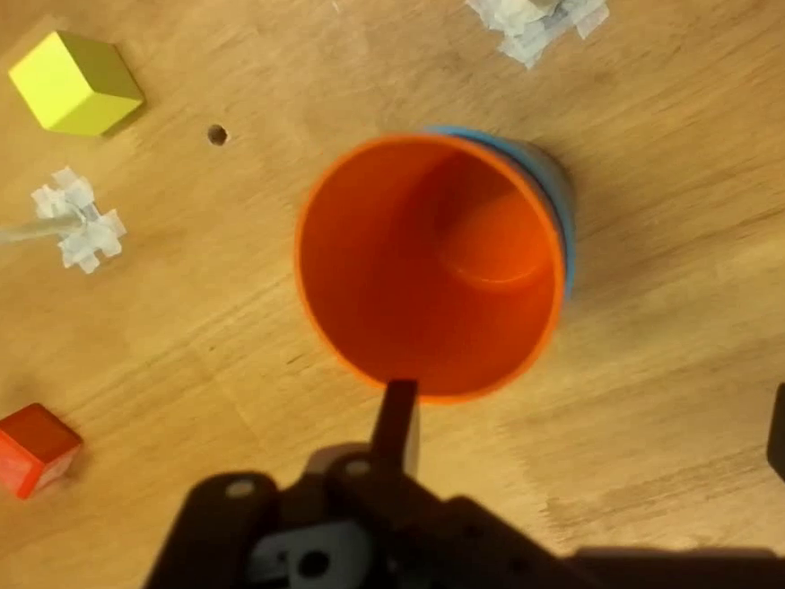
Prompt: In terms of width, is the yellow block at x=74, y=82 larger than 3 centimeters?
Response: yes

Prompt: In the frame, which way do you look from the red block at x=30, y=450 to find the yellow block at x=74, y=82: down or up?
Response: up

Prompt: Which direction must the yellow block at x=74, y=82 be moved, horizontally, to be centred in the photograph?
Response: right

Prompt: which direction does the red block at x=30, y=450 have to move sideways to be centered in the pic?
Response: right

